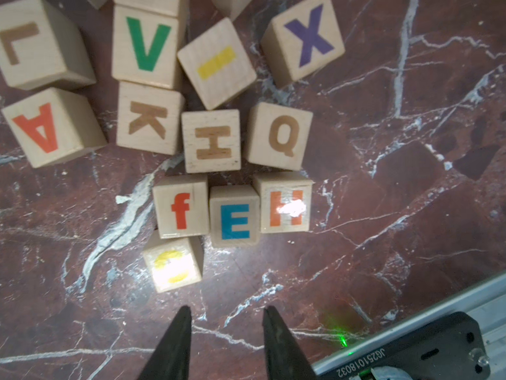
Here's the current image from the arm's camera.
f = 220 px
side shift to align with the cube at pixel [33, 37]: 3.6 inches left
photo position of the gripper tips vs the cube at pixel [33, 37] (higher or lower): lower
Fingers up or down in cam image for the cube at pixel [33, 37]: up
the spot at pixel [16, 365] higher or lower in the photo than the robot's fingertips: lower
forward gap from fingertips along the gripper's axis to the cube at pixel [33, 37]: 2.2 inches
